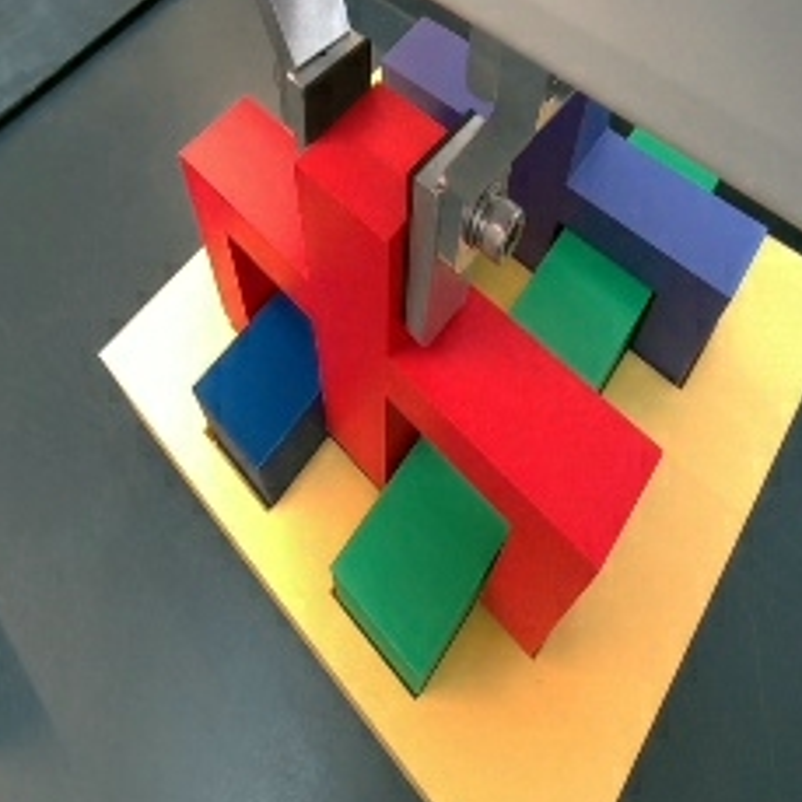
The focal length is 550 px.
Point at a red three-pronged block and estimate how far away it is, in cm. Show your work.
Position in the image: (320, 222)
Edges: (236, 108), (612, 542)
Size in the image = sqrt((612 - 236)**2 + (542 - 108)**2) = 574 px
Physical size ~ 16.3 cm
Distance = focal length * physical size / size in the image = 550 * 16.3 / 574 = 15.6 cm
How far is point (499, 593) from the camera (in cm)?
17.3
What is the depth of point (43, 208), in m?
0.35
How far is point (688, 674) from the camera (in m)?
0.23
